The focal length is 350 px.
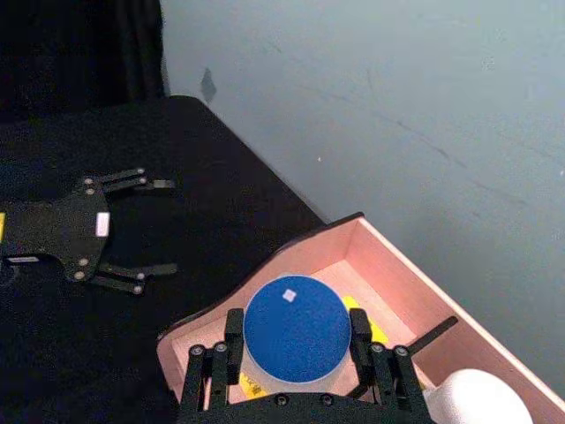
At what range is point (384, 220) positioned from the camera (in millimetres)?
405

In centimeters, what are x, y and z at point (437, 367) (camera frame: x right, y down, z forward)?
(12.4, 12.3, 27.2)

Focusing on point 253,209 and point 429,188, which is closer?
point 429,188

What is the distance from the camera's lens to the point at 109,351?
0.328 m

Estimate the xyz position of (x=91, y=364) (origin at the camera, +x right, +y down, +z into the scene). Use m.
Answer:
(-0.174, 0.140, 0.317)

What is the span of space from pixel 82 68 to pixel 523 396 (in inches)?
36.40

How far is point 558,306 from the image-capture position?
274 mm

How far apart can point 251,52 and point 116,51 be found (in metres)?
0.450

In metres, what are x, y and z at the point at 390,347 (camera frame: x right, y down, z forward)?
(0.086, 0.106, 0.270)

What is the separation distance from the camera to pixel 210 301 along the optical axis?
15.07 inches

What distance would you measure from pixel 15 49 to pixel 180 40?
1.046ft

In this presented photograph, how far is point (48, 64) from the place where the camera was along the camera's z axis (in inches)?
28.65

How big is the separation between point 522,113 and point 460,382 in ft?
0.668

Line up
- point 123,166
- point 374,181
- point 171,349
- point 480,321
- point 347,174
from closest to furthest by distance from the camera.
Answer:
point 171,349 < point 480,321 < point 374,181 < point 347,174 < point 123,166

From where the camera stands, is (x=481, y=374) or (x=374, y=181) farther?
(x=374, y=181)

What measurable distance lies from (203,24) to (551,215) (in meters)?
0.602

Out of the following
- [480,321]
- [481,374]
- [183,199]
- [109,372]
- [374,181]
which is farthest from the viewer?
[183,199]

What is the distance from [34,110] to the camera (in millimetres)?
758

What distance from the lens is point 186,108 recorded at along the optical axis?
27.63 inches

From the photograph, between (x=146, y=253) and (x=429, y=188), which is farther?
(x=146, y=253)

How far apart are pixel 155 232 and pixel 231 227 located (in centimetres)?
9.8

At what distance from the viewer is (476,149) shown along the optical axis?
0.287 metres

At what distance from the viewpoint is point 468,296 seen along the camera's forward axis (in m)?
0.342
